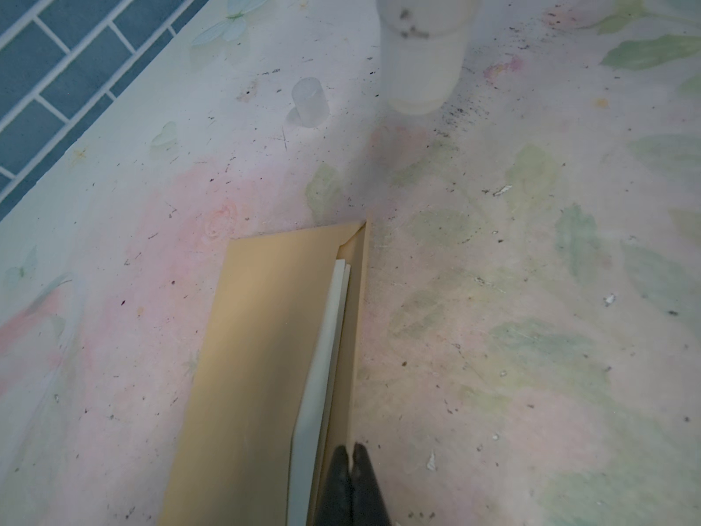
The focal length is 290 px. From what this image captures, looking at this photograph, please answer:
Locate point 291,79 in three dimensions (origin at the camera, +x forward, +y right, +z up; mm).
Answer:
(308, -60, 170)

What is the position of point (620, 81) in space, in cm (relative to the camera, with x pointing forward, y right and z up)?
(19.9, 17.1, 10.7)

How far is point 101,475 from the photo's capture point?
17.9 centimetres

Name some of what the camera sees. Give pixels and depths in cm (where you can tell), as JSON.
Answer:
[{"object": "envelope", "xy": [257, 364], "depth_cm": 17.7}, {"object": "small clear cap", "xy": [309, 102]}]

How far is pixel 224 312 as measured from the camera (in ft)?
0.667

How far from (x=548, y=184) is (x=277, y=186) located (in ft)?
0.626

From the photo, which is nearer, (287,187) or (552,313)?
(552,313)

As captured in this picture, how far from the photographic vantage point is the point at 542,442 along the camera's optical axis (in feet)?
0.417

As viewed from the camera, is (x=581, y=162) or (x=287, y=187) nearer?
(x=581, y=162)

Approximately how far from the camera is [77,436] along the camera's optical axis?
0.197 metres

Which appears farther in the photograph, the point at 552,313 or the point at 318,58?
the point at 318,58

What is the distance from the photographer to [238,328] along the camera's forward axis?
193 millimetres

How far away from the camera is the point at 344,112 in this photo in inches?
10.34

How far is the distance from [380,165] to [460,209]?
6.8cm

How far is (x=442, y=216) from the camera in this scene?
19.1 centimetres

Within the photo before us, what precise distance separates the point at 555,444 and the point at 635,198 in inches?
5.12

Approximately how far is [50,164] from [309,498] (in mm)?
518

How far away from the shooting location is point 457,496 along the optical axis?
0.126 meters
